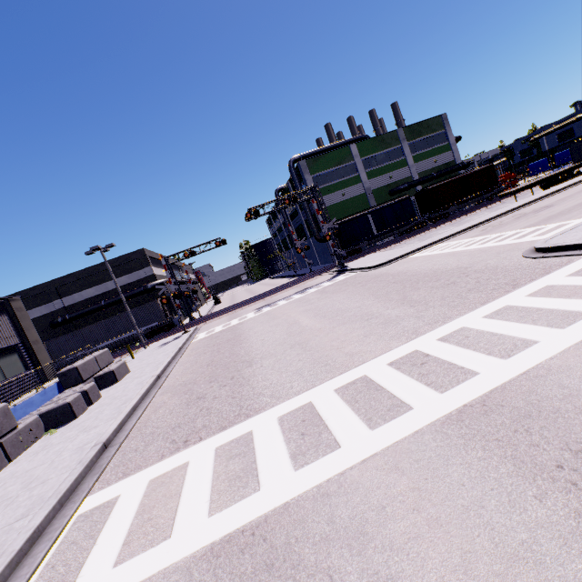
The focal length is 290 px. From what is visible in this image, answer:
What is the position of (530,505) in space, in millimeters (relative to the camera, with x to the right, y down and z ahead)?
(2371, 2119, 2879)

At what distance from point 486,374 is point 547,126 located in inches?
4038

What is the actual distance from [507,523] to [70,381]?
58.8ft

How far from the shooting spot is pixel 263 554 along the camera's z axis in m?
3.44

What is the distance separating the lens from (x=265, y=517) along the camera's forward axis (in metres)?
3.94

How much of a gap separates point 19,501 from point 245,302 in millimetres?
29065

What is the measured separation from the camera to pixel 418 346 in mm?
7090

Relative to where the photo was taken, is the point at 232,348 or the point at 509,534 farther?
the point at 232,348

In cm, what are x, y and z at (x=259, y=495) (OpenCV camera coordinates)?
(-47, 307, 437)

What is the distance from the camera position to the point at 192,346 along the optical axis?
2019cm

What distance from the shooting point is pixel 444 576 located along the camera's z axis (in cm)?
259

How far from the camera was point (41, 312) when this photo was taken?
35062mm

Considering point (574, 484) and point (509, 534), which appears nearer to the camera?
point (509, 534)

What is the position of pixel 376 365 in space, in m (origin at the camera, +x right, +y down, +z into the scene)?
(2.07, 1.78, 7.00)

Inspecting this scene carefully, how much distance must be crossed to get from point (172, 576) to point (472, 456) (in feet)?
13.2

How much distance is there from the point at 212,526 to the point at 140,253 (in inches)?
1500

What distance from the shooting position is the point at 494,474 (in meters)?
3.32

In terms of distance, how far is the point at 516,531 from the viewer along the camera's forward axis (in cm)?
271

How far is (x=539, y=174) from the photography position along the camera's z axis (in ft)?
251

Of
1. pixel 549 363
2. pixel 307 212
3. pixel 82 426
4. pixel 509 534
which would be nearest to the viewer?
pixel 509 534

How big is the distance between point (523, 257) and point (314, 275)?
2244 centimetres

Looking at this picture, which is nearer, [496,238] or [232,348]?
[232,348]

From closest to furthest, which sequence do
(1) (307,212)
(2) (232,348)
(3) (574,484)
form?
(3) (574,484), (2) (232,348), (1) (307,212)
